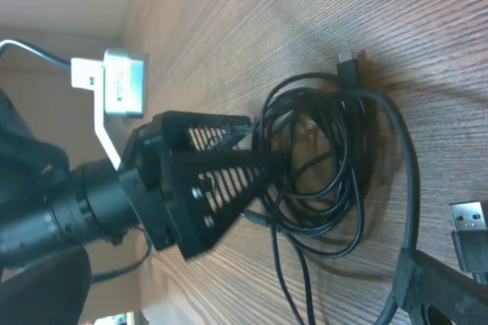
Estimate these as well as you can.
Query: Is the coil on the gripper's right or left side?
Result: The coil? right.
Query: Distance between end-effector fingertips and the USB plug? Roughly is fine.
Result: Distance is 11 centimetres.
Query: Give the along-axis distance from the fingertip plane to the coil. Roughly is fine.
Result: 12 centimetres.
